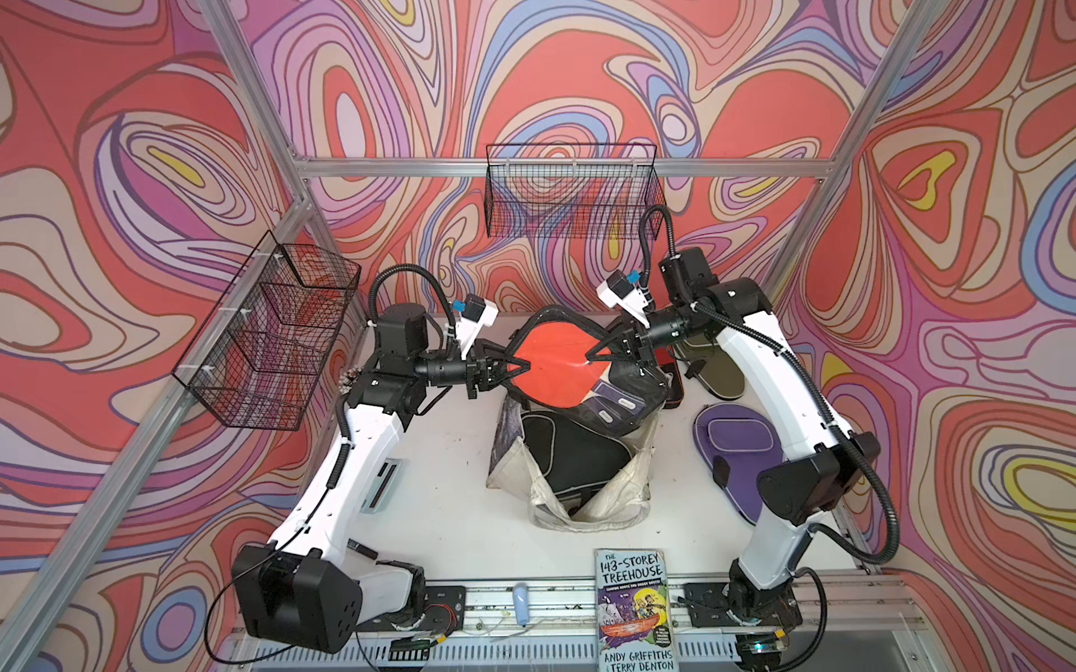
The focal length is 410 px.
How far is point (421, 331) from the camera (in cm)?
58.0
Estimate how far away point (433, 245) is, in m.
1.084
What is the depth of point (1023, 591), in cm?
57.3
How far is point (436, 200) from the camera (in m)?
0.989
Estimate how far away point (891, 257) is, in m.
0.778
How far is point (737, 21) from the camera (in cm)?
74.2
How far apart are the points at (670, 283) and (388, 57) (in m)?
0.682
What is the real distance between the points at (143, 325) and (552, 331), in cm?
57.9
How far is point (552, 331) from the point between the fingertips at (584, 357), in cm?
7.6
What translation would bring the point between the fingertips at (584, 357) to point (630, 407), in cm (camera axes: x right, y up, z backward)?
8.5, -8.8, -4.1
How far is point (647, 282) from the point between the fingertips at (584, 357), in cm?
15.6
